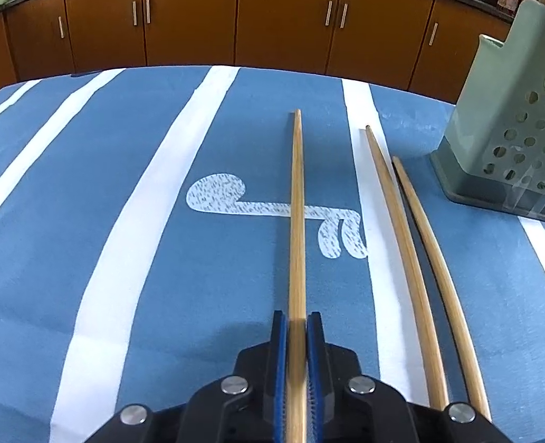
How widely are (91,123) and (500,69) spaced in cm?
28.7

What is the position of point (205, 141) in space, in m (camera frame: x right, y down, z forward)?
(-0.045, -0.054, 0.212)

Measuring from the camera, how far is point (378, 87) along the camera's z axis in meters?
0.302

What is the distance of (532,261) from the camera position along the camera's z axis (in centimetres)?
16.1

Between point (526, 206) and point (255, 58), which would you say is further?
point (255, 58)

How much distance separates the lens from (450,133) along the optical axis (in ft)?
0.647

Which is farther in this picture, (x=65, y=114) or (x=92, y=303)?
(x=65, y=114)

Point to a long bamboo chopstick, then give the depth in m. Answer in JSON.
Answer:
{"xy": [296, 227], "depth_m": 0.161}

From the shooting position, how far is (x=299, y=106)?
25.4 centimetres

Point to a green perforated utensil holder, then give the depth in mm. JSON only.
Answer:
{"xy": [540, 132], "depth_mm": 142}

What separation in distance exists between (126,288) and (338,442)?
0.111 metres

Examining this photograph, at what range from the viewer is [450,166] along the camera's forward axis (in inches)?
7.65

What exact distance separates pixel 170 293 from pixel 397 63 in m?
1.366

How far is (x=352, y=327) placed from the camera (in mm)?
128

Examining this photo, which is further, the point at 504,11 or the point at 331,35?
the point at 504,11

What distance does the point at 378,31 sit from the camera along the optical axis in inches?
42.30

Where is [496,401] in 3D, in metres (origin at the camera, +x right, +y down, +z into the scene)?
(0.099, 0.079, 0.102)

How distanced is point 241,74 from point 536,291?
30.1 centimetres

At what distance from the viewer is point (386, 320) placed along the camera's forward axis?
131mm
